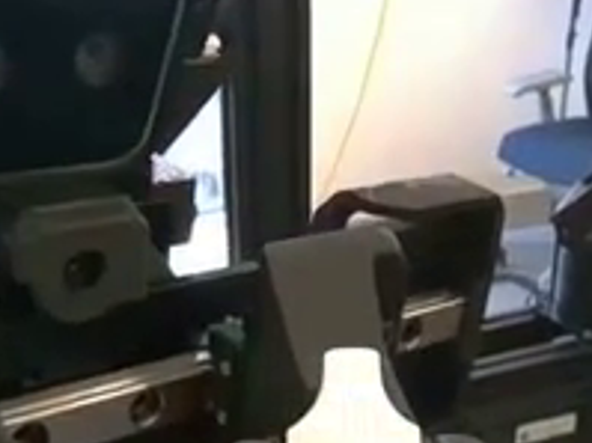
The spot at pixel (105,435) — depth? Reply in plain English.
0.6 ft, roughly.
The spot at pixel (414,43) — depth? Reply in plain English.
11.0 ft, roughly.
The spot at pixel (352,43) — depth? Reply in plain English.
10.7 ft, roughly.
